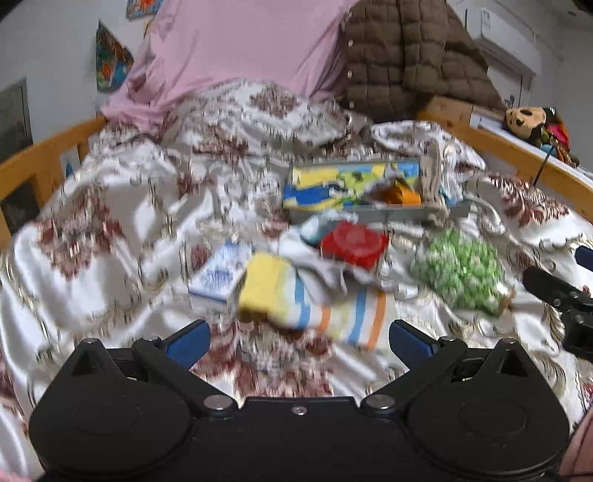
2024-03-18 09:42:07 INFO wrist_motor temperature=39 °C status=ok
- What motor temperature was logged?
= 39 °C
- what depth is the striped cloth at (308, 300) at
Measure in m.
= 0.303
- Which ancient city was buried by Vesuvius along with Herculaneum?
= Pompeii
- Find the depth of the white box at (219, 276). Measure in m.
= 0.325
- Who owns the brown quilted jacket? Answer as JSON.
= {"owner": null, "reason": "can't tell from the photo"}
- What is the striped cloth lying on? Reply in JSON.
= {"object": "striped cloth", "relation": "on", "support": "patterned bedspread"}
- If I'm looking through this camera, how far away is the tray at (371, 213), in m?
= 0.478
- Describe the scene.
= A robot gripper with blue-lined fingertips faces a bed covered in a shiny, floral-patterned bedspread. Several items lie on it, including a striped cloth, a white and blue box, a red item and a clear bag of green things. Behind them are a pink cloth and a brown quilted garment, with an air conditioner on the wall.
